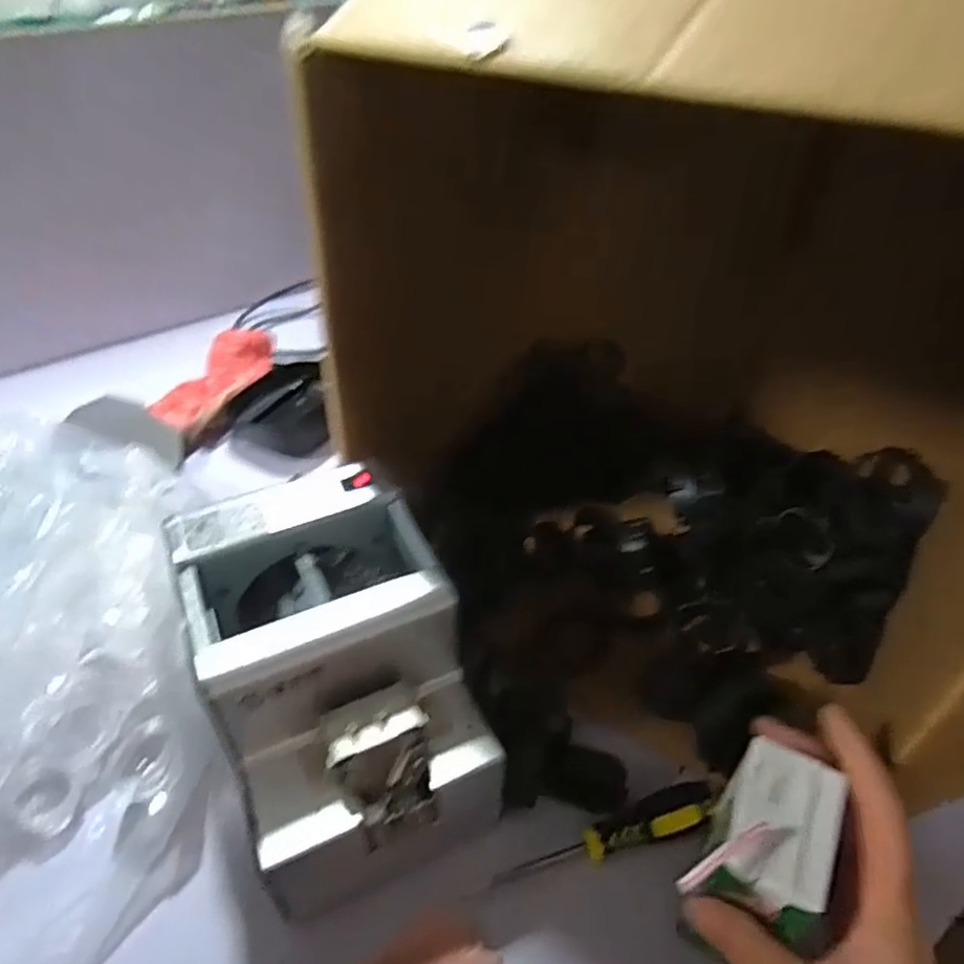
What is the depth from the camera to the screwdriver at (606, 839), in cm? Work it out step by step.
Opposite edges: (492, 879), (719, 794)
Real span across the line of sight ≈ 13.6 cm
Span in the image = √((719 - 492)² + (879 - 794)²) = 242 px
Focal length ≈ 700 px
Distance from the camera = focal length × real span / span in the image = 700 × 13.6 / 242 = 39.3 cm
